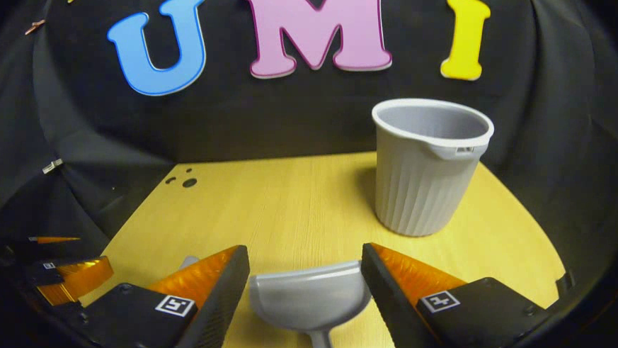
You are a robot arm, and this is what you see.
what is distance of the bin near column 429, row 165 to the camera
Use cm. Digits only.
30
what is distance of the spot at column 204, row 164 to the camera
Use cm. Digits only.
82
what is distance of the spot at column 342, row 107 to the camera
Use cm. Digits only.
59
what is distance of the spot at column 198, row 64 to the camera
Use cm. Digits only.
46
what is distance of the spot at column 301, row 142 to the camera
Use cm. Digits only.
67
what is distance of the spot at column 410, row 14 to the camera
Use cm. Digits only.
38
